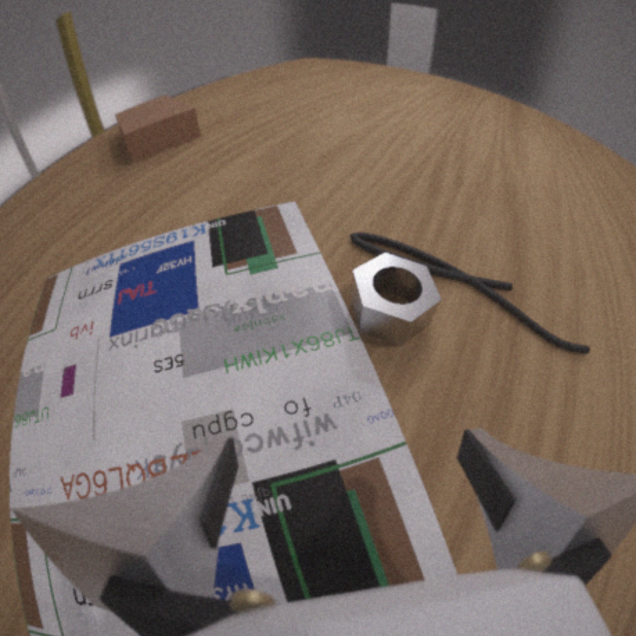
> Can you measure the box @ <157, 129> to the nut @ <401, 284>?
329 mm
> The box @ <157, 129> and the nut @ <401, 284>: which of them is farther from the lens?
The box
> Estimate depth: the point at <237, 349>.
149 mm
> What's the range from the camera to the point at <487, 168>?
284 mm
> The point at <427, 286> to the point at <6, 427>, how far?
254 mm
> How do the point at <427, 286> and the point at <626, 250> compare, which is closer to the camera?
The point at <427, 286>
